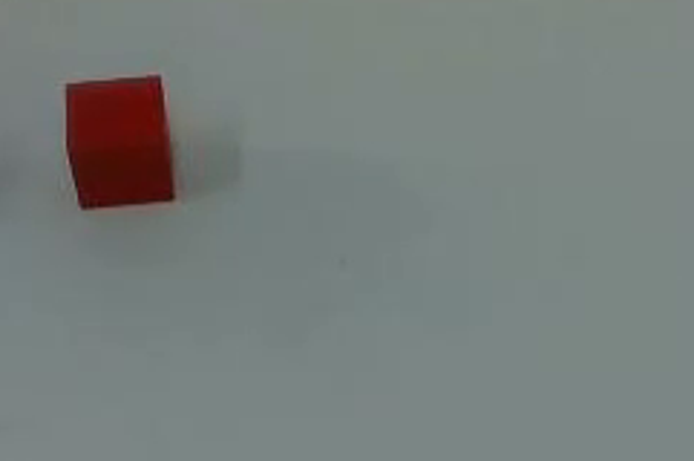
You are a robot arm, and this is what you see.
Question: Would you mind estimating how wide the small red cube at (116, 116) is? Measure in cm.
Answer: Best guess: 3.0 cm.

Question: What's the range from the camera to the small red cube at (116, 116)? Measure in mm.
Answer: It's about 536 mm away.

